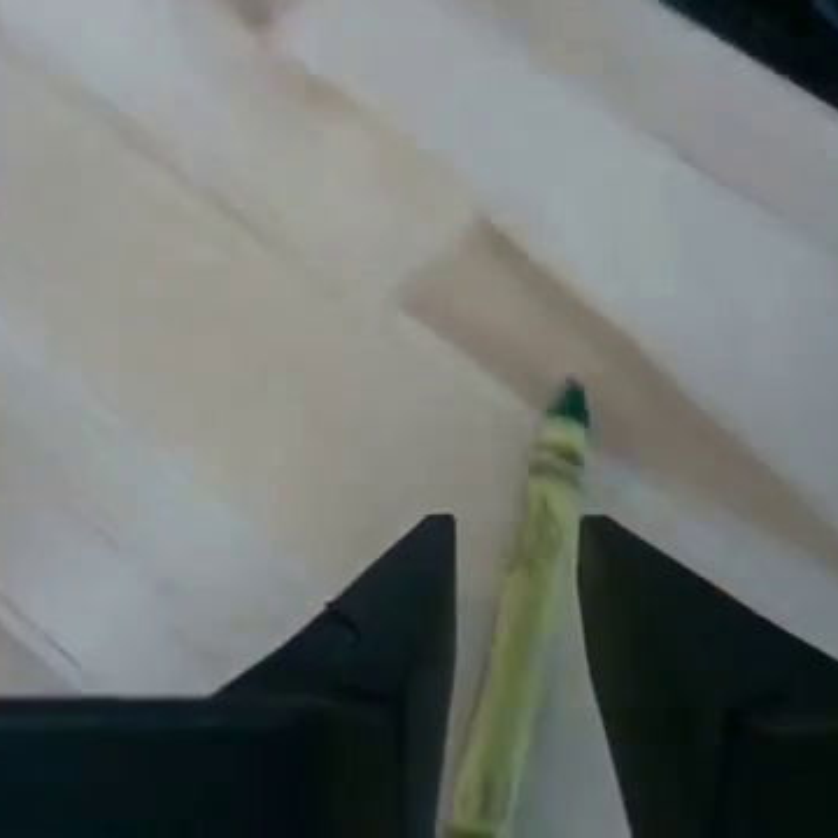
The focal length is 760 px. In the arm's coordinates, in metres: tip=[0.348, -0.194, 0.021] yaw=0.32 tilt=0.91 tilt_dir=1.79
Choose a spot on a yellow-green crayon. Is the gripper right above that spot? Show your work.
Yellow-green crayon: pixel (520, 611)
Spot straight below the gripper: (518, 577)
Error right in the picture ≈ 0.000 m
Error up in the picture ≈ -0.005 m
Picture right, in the arm's axes = (cos(yaw), sin(yaw)) = (cos(0.32), sin(0.32)) = (0.949, 0.315)
Picture up, in the arm's axes = (-sin(yaw), cos(yaw)) = (-0.315, 0.949)
Move = error right × picture right + error up × picture up = 0.000 × (0.949, 0.315) + (-0.005) × (-0.315, 0.949) = (0.002, -0.005) m
New position = tip + move = (0.348, -0.194) + (0.002, -0.005) = (0.350, -0.199) m
Distance to move = √(0.002² + (-0.005)²) = 0.005 m
Lined up (within 0.02 m)? 0.005 < 0.02, so yes
